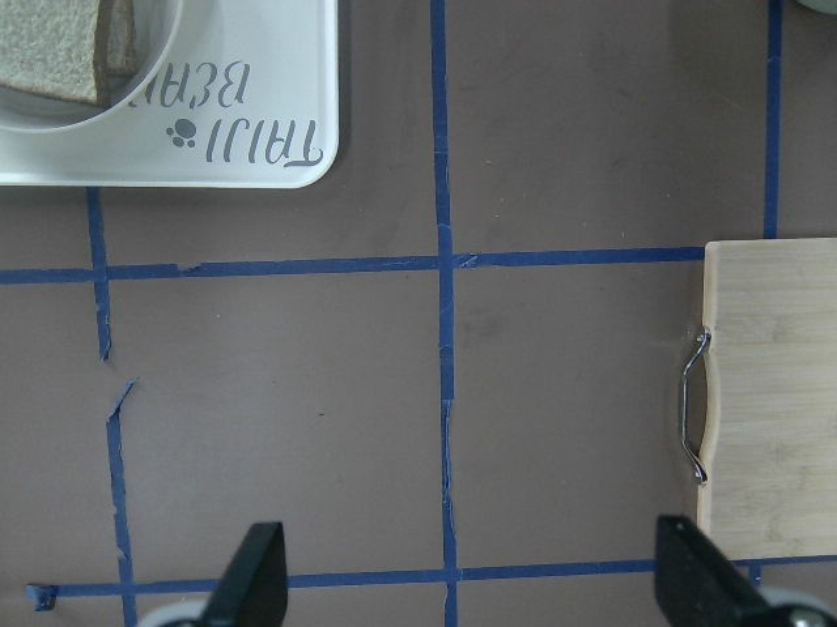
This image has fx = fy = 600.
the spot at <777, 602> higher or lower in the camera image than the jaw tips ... Lower.
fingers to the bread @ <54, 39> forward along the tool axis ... 24 cm.
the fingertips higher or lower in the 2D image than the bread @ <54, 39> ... Lower.
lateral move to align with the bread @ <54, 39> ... Left 24 cm.
